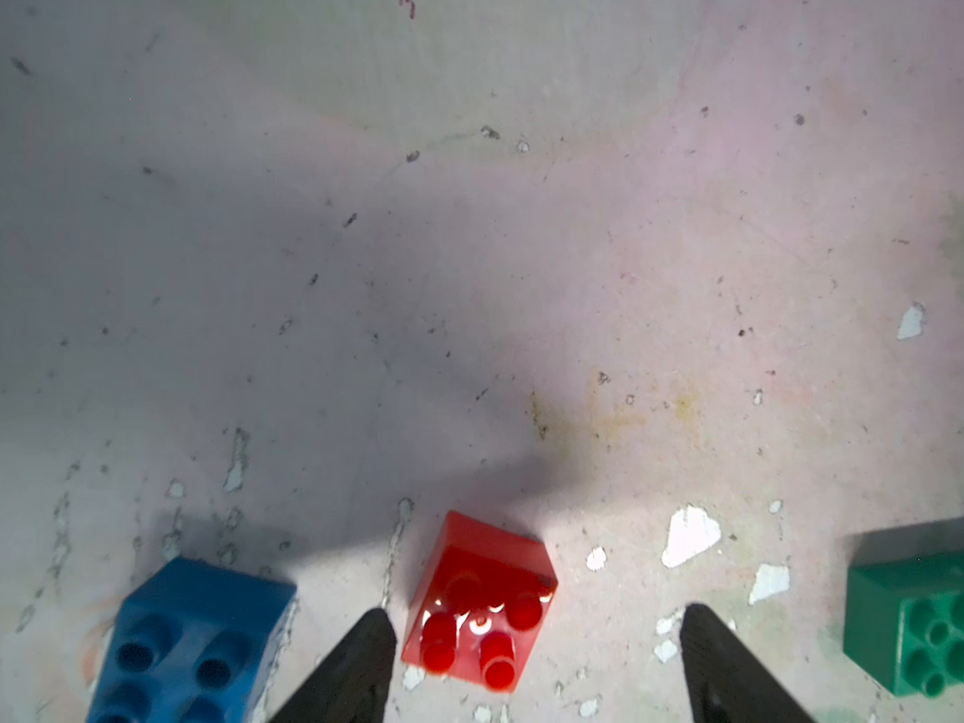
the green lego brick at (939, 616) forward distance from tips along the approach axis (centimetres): 2.3
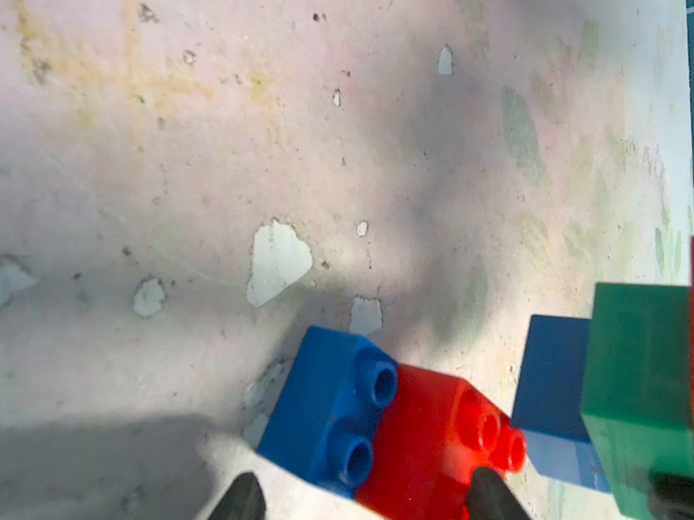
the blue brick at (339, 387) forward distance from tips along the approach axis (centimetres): 1.1
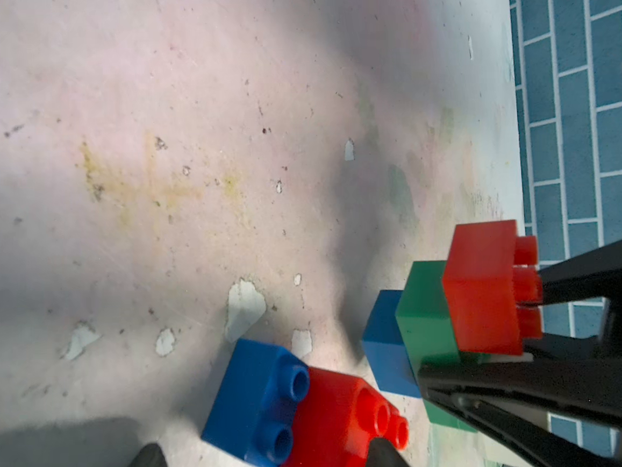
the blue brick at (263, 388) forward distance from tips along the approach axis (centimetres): 1.1
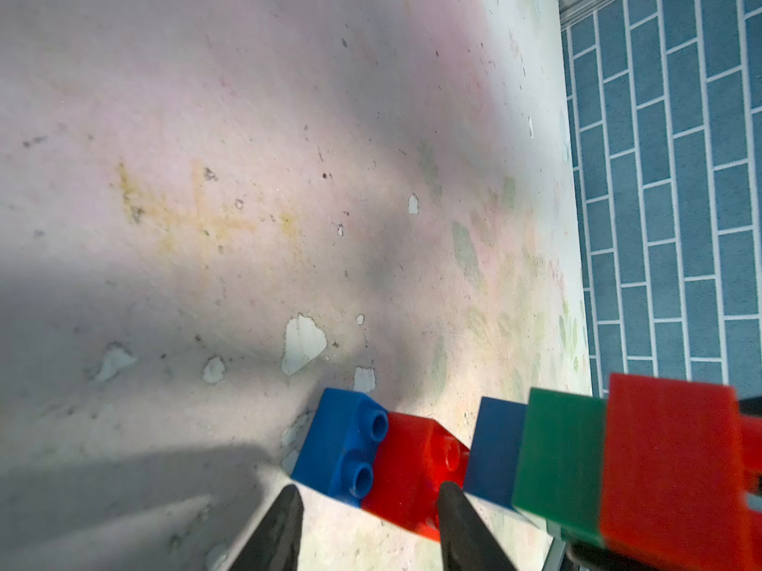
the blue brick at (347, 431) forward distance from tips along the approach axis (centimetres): 1.0
